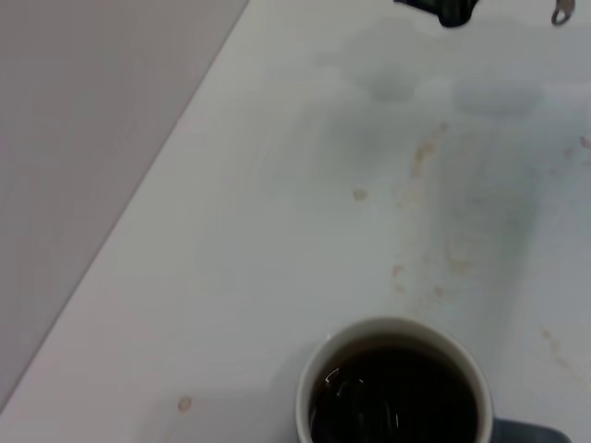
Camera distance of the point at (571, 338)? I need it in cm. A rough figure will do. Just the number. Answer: 32
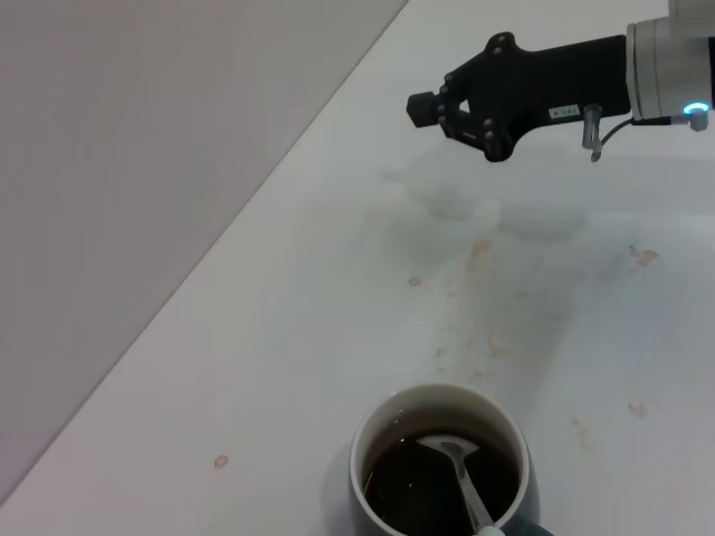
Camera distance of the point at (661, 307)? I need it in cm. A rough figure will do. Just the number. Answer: 44
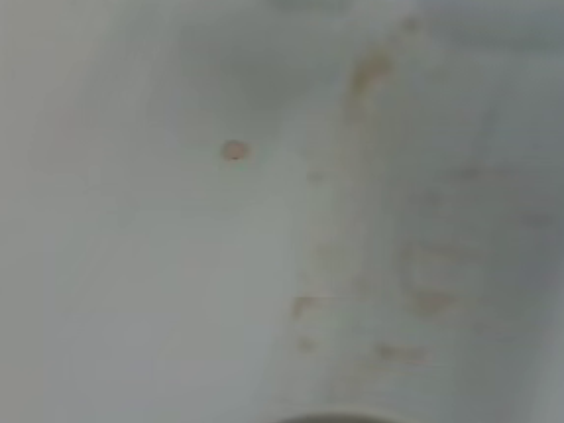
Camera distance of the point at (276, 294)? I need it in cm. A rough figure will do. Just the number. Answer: 37
